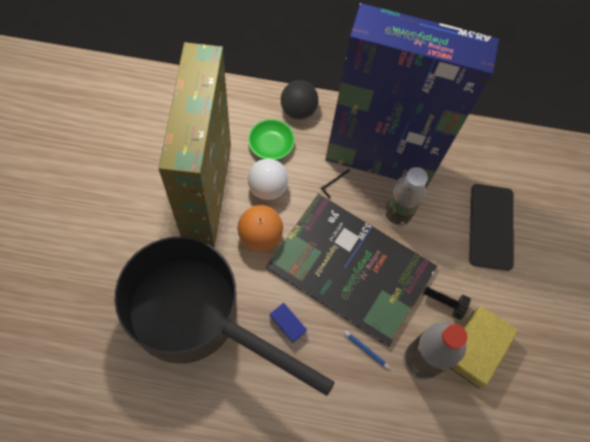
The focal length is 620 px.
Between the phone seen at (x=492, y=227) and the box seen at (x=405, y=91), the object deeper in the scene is the phone.
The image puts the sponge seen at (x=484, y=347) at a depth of 0.922 meters.
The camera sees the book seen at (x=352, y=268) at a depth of 0.984 meters.
